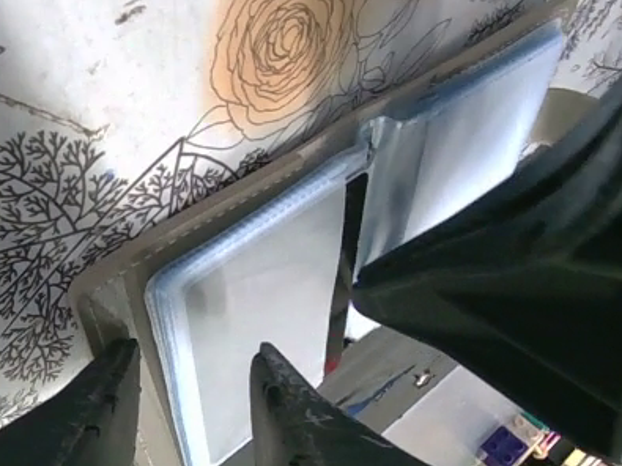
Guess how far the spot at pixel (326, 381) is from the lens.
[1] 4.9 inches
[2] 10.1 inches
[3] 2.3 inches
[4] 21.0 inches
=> 2
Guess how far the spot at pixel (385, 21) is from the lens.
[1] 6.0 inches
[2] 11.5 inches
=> 1
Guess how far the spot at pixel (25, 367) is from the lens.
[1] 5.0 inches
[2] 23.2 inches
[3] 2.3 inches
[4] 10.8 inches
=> 1
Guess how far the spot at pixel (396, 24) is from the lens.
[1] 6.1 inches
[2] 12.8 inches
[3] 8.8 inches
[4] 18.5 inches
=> 1
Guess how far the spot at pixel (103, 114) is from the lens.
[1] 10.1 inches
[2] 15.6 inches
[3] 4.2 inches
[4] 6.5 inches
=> 3
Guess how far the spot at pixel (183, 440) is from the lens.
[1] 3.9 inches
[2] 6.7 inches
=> 2
